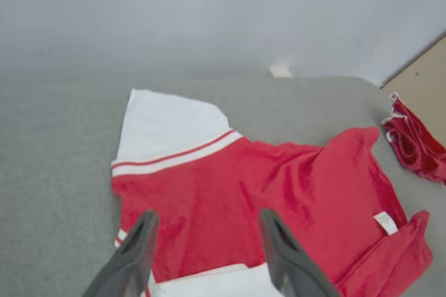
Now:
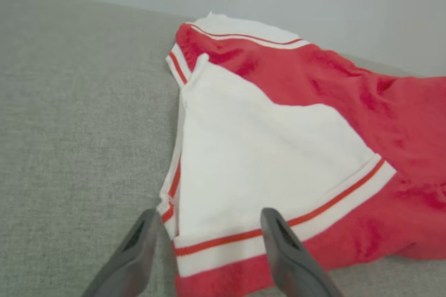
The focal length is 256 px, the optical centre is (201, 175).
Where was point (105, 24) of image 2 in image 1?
[31, 176]
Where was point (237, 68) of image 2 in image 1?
[184, 226]
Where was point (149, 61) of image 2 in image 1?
[97, 233]
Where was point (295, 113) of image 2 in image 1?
[239, 282]
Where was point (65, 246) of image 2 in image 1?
out of view
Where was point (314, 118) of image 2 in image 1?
[253, 280]
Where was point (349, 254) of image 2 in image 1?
out of view
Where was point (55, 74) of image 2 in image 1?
out of view
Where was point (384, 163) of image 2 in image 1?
out of view
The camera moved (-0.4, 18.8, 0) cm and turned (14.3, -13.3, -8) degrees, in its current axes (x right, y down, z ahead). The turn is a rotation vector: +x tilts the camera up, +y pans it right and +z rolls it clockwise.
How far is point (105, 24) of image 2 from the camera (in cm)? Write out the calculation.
In image 1: (31, 176)
Lens distortion: small
Without the rotation = (31, 176) rotated by (-14.3, 13.3, 8) degrees = (101, 220)
Parallax in y = 220 - 24 = 196 px
Pixels from centre = 220 - 175 = 45 px
Depth = (focal length × move down - pixels from centre × move ahead) / parallax = (256 × 18.8 - 45 × 0) / 196 = (4812.8 - 0) / 196 = 4812.8 / 196 = 24.6 cm
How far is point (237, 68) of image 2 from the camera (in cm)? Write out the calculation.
In image 1: (184, 226)
Lens distortion: small
Without the rotation = (184, 226) rotated by (-14.3, 13.3, 8) degrees = (233, 299)
Parallax in y = 299 - 68 = 231 px
Pixels from centre = 299 - 175 = 124 px
Depth = (focal length × move down - pixels from centre × move ahead) / parallax = (256 × 18.8 - 124 × 0) / 231 = (4812.8 - 0) / 231 = 4812.8 / 231 = 20.8 cm
